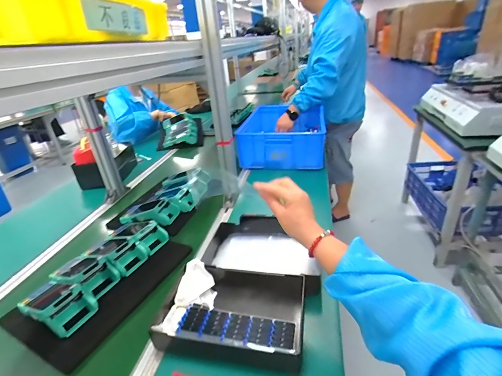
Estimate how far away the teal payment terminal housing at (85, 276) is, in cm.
64.3
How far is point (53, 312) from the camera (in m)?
0.542
